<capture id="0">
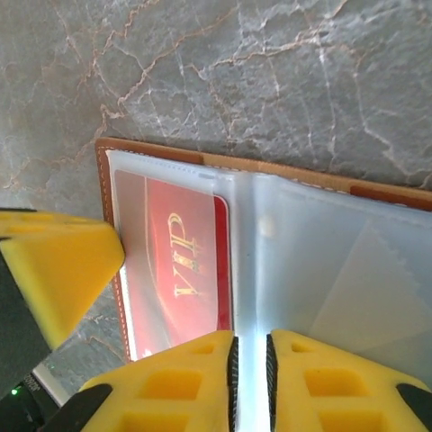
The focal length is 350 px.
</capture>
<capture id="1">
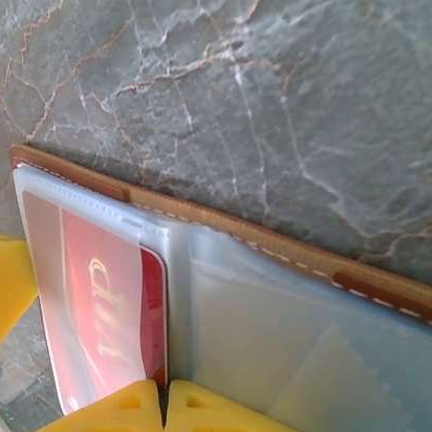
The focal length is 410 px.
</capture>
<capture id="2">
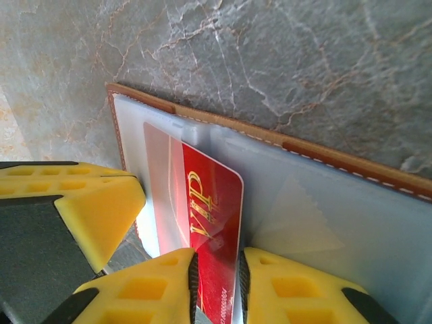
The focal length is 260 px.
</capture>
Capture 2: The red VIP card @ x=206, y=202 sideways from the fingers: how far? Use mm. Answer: left: 5
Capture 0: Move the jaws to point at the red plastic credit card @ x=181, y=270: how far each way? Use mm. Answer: left: 23 and up: 7
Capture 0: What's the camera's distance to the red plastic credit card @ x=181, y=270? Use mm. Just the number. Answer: 112
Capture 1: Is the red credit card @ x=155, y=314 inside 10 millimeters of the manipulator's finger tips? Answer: No
